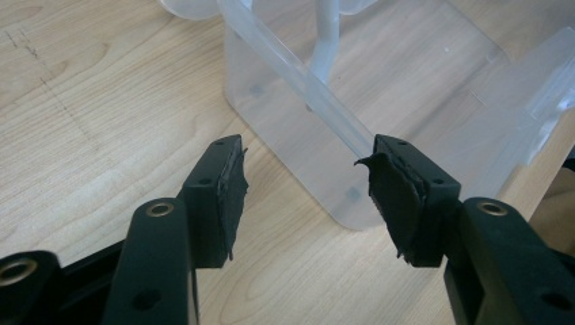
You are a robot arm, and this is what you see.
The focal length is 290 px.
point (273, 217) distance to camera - 21.9 cm.
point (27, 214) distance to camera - 18.6 cm.
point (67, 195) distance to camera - 19.4 cm.
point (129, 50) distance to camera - 24.2 cm.
